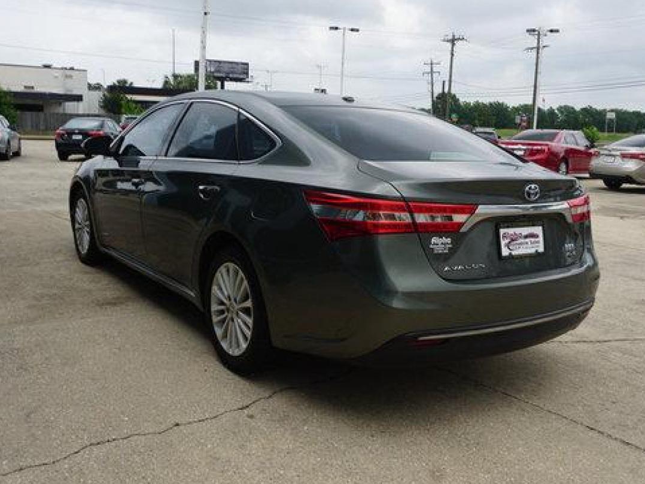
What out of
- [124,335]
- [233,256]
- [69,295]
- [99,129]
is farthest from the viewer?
[99,129]

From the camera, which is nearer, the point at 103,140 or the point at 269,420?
the point at 269,420

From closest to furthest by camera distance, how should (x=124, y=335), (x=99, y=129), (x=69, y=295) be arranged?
(x=124, y=335) < (x=69, y=295) < (x=99, y=129)

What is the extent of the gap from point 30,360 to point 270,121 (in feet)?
6.46

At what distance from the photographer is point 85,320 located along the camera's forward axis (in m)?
4.75

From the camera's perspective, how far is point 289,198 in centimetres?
333

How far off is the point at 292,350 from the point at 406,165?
3.62 feet

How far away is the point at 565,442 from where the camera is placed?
122 inches

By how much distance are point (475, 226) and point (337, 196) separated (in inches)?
26.0

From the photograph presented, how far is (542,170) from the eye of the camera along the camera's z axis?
3782mm

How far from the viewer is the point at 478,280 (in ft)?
10.2

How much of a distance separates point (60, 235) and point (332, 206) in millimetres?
5982

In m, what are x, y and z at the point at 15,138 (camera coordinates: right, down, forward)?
(-10.17, -3.42, 22.62)

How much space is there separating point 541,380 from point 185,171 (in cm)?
253

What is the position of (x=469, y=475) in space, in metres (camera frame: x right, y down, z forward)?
(0.62, 0.97, 2.77)

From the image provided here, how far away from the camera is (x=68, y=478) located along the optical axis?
2.69 m

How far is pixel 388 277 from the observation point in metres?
2.96

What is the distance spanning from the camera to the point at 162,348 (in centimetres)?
421

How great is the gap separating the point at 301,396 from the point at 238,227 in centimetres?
96

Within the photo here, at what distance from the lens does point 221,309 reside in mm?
3943

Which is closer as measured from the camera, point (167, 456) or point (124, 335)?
point (167, 456)

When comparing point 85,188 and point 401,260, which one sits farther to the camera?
point 85,188

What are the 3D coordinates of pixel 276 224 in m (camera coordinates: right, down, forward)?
(-0.23, -0.09, 3.37)
